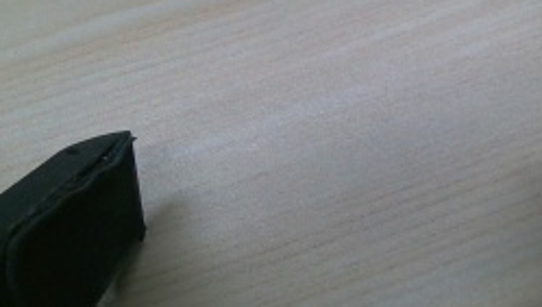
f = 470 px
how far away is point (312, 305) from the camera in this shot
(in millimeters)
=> Maybe 96 mm.
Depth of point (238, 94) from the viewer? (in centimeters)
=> 11.7 cm.
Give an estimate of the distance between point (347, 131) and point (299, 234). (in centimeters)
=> Close to 2.6 cm.
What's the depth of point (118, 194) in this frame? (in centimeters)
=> 8.4 cm.
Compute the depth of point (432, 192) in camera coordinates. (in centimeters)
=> It's about 10.2 cm away.
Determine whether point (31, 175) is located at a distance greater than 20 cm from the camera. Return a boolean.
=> False
